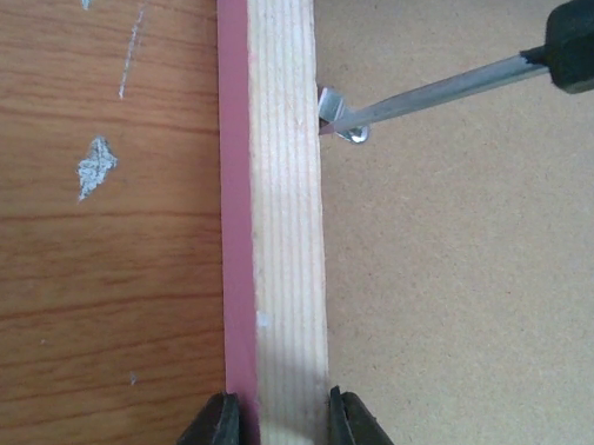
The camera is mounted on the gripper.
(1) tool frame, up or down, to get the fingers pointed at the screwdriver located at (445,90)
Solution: Up.
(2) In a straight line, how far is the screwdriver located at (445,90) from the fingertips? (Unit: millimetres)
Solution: 72 millimetres.
